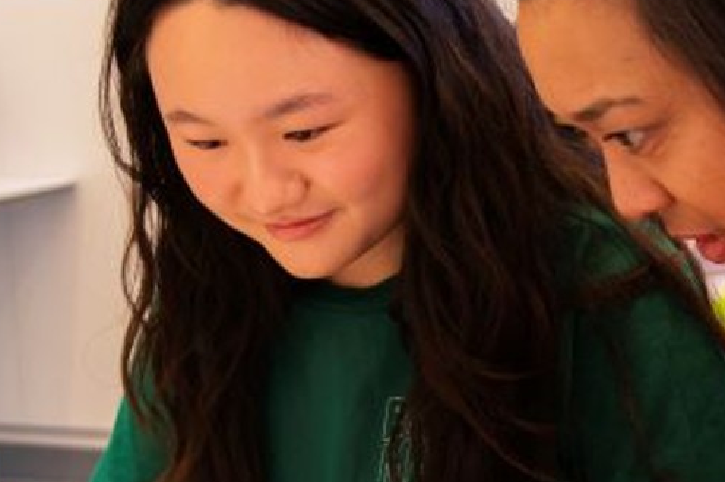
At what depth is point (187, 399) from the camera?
56.5 inches

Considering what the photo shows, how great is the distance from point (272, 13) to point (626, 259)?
321 mm

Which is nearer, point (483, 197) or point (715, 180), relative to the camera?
point (715, 180)

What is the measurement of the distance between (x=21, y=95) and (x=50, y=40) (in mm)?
164

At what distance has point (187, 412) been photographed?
56.5 inches

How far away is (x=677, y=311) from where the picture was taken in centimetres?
125

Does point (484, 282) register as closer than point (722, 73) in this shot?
No

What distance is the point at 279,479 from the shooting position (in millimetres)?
1420

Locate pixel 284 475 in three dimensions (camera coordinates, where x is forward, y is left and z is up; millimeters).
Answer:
(1418, 66, -197)

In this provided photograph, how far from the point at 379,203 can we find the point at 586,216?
0.17 m

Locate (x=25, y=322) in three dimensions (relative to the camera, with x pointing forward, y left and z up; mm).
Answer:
(4408, 867, -210)

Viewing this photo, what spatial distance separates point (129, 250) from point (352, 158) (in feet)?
1.09

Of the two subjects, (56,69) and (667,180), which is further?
(56,69)

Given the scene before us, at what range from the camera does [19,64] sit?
4.33 metres

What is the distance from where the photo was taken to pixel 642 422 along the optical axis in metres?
1.23

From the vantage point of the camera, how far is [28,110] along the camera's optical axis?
14.2 ft

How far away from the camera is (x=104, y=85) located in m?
1.42

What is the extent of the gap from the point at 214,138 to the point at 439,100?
0.17 meters

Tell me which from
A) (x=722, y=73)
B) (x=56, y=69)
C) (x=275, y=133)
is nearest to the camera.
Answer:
(x=722, y=73)

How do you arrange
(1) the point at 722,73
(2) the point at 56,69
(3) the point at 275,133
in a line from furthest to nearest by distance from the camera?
(2) the point at 56,69 → (3) the point at 275,133 → (1) the point at 722,73

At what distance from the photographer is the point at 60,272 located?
4341 millimetres

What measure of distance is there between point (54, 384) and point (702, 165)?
3671 millimetres

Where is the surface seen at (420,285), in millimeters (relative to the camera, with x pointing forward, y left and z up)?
(1291, -44, -34)
